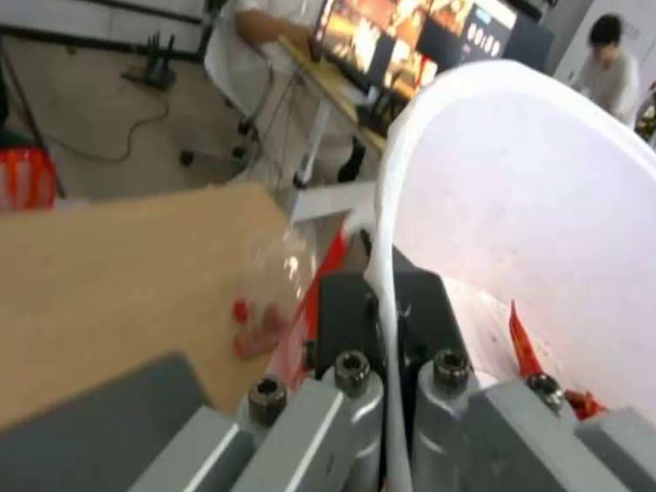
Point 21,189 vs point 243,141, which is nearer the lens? point 21,189
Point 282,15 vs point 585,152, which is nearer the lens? point 585,152
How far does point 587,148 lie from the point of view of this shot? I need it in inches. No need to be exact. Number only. 8
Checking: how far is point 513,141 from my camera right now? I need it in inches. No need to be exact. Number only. 8
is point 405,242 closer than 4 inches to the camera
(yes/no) no
